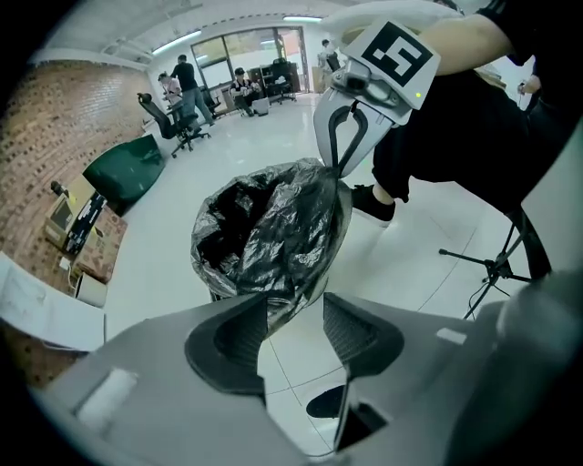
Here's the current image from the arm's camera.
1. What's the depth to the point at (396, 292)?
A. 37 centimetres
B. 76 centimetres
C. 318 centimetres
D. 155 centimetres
A
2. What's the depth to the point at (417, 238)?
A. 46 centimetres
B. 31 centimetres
A
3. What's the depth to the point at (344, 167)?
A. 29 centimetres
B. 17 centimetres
B
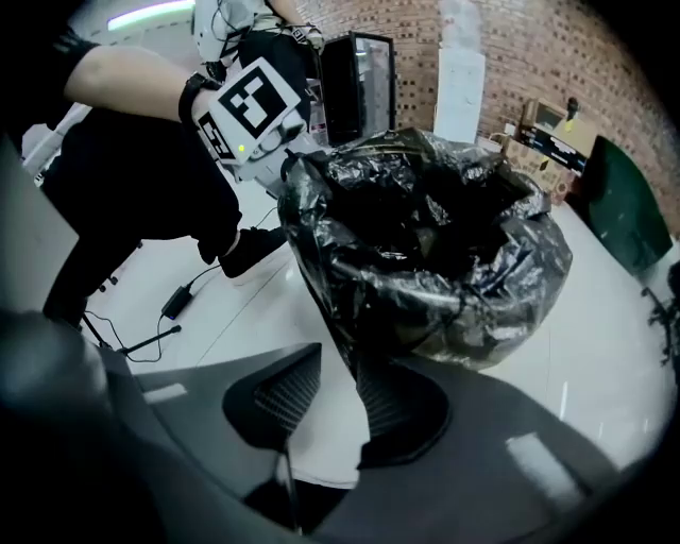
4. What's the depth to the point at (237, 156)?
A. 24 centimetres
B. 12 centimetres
B
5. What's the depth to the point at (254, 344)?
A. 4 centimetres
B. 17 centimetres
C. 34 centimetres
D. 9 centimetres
C
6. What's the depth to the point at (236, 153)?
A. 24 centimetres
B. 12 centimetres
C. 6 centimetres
B
